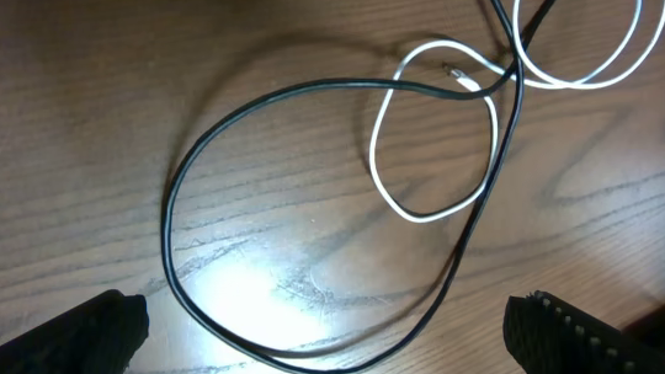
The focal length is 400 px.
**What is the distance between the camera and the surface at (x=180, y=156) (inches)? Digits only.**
7.8

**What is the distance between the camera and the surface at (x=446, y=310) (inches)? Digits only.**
10.9

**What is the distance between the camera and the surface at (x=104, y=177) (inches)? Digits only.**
7.4

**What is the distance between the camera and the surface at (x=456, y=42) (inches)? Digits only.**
9.5

